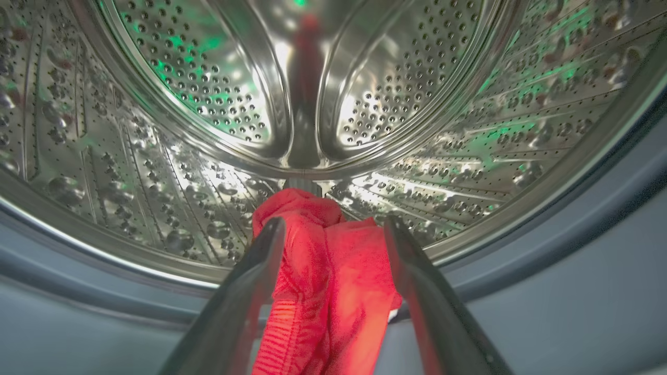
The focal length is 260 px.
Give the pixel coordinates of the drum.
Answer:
(156, 103)

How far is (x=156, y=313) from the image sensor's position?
137mm

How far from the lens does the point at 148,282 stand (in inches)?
5.71

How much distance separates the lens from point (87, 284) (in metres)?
0.121

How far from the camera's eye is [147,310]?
13.5cm

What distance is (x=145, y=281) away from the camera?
14.4 cm

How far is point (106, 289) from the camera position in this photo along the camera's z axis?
0.416 ft

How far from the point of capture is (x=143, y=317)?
0.132 meters

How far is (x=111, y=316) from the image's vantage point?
124 mm
